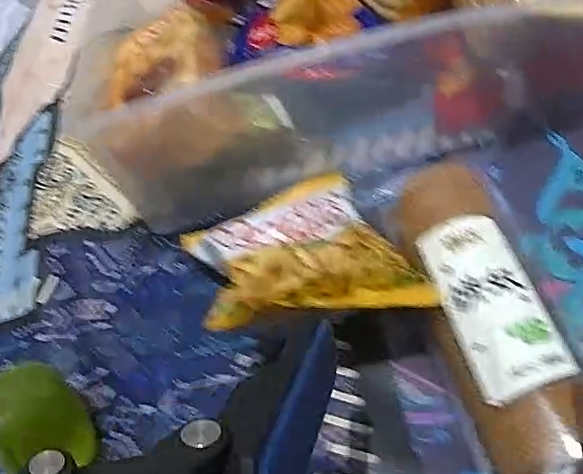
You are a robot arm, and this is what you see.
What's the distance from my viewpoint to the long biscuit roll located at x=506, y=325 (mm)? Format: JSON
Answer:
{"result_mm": 139}
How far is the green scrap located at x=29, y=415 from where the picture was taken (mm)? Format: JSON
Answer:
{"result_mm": 175}
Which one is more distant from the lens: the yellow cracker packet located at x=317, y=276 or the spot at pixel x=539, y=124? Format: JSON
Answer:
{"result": "spot at pixel x=539, y=124"}
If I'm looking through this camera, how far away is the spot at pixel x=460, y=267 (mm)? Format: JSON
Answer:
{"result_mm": 155}
